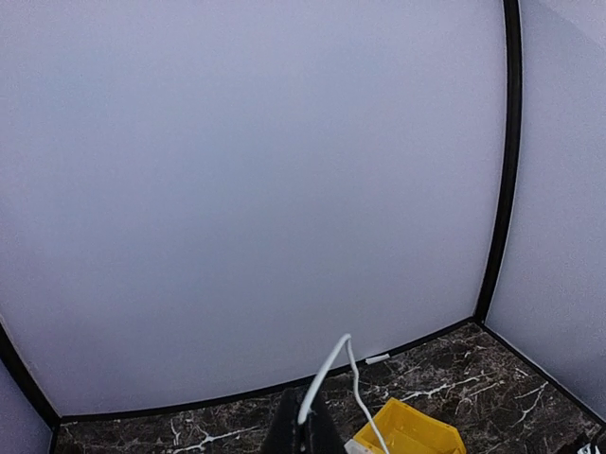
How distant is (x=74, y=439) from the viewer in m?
0.48

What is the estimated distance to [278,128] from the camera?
0.50 meters

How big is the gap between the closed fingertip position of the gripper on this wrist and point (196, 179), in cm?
44.8

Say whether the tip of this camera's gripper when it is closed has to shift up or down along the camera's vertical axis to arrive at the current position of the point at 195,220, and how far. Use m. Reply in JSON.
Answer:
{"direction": "up", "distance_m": 0.066}

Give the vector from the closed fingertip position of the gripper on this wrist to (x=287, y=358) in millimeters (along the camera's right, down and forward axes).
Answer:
(-19, 234, 585)

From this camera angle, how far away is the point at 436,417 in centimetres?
54.2

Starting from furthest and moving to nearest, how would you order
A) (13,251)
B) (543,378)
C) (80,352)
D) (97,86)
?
(543,378), (80,352), (13,251), (97,86)

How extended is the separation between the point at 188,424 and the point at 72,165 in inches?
21.27

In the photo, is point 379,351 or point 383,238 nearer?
point 383,238

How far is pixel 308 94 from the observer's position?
1.638ft

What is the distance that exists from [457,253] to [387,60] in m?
0.49

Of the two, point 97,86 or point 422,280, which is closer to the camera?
point 97,86

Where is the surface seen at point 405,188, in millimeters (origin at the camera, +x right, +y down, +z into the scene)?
(222, -79, 623)

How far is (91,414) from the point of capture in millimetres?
563

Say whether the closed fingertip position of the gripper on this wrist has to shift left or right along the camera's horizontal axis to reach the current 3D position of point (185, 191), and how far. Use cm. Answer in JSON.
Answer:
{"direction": "left", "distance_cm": 17.6}

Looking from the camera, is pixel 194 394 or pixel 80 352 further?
pixel 194 394

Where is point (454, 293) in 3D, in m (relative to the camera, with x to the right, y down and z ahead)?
(0.432, 0.176, 0.794)

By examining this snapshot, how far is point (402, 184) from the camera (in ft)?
2.03

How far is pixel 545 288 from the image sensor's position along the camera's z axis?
24.95 inches

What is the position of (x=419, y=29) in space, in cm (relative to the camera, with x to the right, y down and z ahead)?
(24.0, -38.2, 51.3)

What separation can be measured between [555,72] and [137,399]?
1.19 metres

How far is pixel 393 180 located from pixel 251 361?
474mm

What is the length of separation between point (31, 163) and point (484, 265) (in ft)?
3.45

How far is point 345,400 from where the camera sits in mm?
621

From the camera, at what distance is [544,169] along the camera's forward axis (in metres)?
0.60

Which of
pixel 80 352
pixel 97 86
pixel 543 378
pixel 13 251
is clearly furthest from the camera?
pixel 543 378

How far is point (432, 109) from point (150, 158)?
20.76 inches
